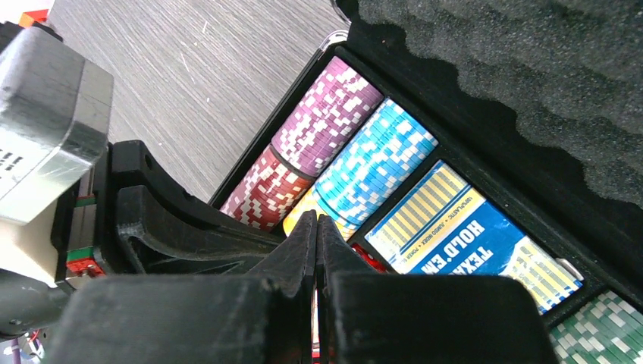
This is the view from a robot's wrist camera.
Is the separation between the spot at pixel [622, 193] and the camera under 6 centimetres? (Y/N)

N.

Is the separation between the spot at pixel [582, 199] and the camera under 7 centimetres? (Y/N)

N.

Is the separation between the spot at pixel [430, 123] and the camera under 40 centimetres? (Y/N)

Y.

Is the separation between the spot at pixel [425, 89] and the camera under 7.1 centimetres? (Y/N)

N.

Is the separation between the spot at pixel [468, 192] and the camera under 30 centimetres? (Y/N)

Y.

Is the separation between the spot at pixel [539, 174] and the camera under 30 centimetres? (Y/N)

Y.

